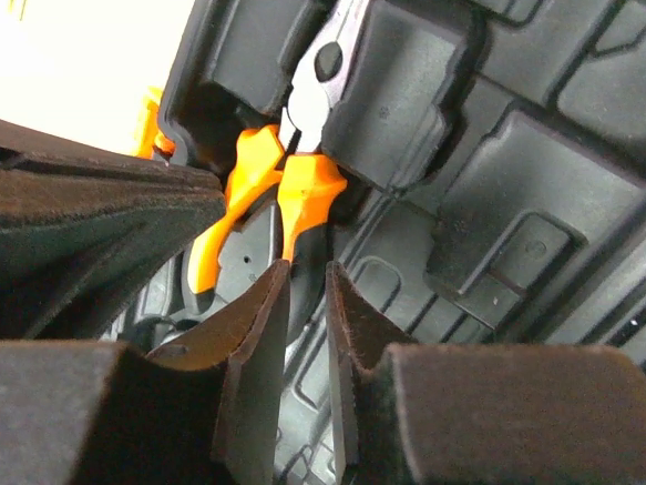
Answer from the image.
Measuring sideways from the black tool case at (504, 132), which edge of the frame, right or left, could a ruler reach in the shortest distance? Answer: Right.
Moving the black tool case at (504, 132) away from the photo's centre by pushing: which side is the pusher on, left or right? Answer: Left.
